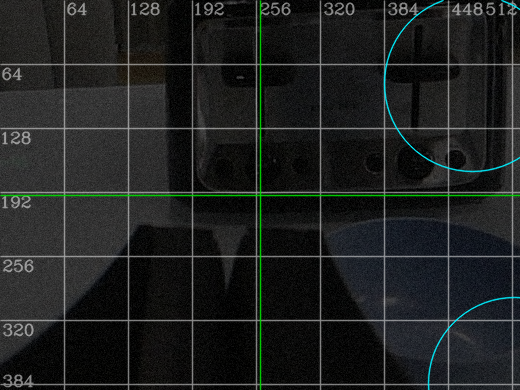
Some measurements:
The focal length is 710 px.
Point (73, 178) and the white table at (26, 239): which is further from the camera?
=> point (73, 178)
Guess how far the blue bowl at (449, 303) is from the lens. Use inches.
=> around 17.3 inches
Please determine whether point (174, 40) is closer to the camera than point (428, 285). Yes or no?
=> no
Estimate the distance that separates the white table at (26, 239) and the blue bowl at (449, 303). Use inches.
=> around 12.6 inches
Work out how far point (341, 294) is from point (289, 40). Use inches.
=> around 17.1 inches
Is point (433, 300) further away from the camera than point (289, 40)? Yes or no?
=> no
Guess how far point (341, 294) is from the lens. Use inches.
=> around 3.9 inches
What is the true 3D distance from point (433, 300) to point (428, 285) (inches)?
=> around 0.3 inches
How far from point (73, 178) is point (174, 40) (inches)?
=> around 8.1 inches
